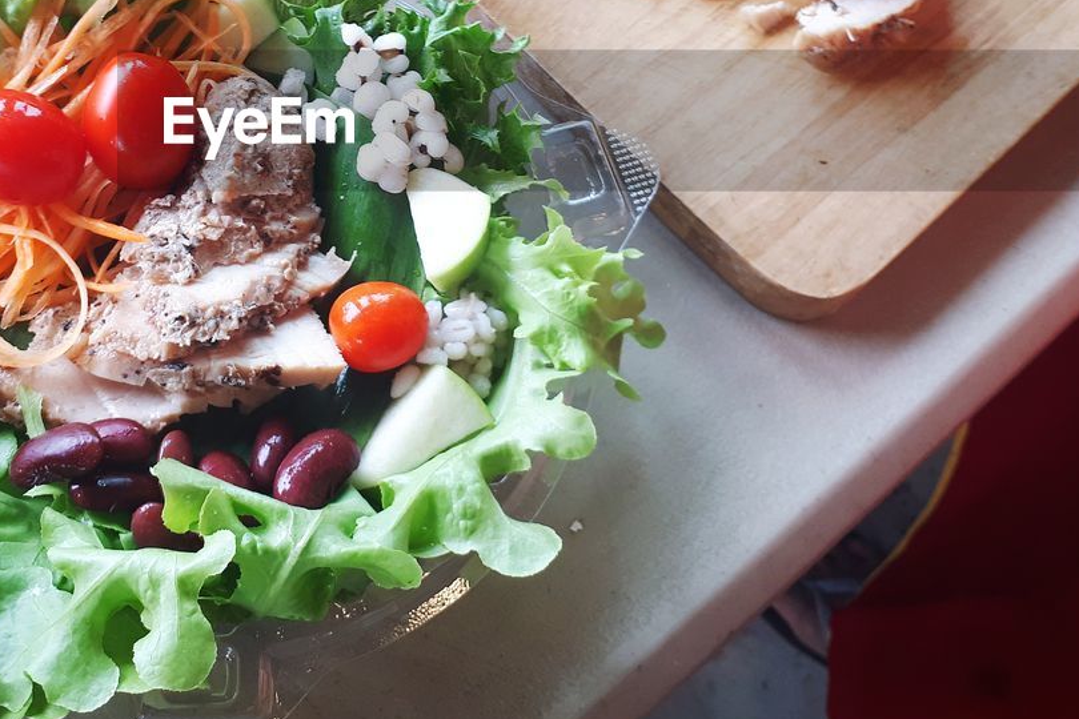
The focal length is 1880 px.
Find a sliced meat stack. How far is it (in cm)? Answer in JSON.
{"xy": [196, 297], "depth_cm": 41.1}
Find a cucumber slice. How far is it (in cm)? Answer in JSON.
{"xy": [421, 425], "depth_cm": 39.8}
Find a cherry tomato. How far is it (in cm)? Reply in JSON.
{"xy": [15, 145], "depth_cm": 40.8}
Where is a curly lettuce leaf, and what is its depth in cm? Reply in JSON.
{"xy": [15, 590], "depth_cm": 38.4}
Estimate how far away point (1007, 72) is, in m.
0.486
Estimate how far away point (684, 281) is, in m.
0.470
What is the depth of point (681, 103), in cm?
47.7
